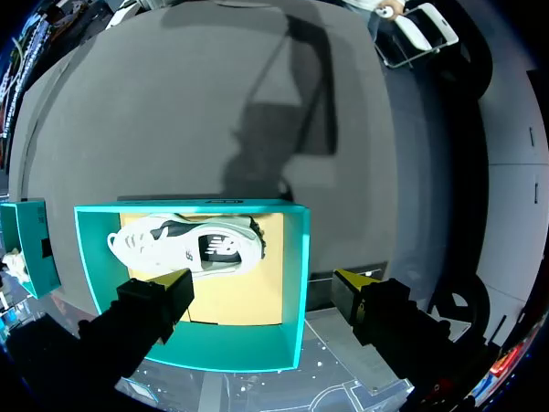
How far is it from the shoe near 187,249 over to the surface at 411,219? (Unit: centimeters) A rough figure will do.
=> 159
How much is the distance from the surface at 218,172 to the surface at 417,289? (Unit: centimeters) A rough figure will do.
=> 199
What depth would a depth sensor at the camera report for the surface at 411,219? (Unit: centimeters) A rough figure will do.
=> 127
